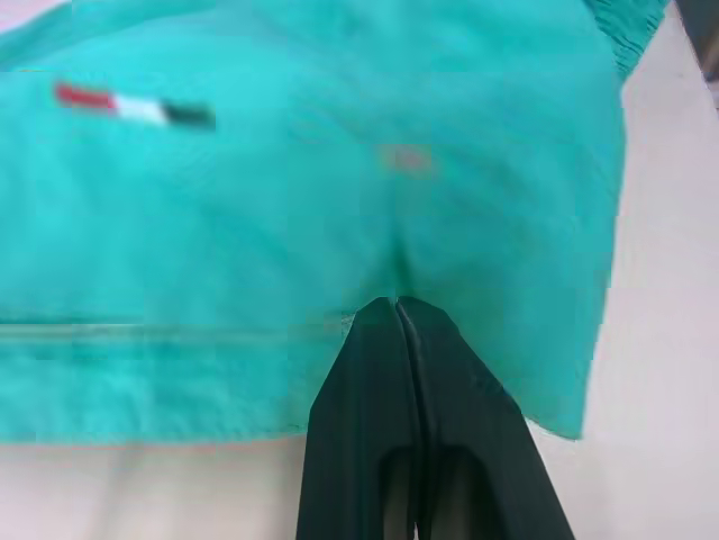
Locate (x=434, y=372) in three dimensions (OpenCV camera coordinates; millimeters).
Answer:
(11, 15, 66)

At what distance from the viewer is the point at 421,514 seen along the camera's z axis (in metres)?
0.07

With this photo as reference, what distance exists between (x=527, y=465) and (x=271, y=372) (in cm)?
6.2

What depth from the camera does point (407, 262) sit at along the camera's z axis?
106 millimetres

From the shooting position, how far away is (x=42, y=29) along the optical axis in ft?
0.59

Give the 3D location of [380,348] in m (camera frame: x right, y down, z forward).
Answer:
(0.003, 0.012, 0.071)

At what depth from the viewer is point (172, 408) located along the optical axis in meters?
0.10

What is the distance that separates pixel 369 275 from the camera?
106 mm

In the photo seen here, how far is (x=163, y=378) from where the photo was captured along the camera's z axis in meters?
0.11

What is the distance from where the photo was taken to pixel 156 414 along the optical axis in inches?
4.11

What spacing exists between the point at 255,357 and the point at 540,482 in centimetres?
6.8

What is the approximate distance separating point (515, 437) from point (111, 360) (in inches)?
3.85

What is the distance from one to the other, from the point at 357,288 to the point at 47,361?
82 millimetres

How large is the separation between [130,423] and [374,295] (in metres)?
0.07

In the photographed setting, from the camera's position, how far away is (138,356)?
0.11m

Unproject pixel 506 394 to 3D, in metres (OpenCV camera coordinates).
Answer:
(0.022, 0.018, 0.065)

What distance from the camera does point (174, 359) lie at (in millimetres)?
108
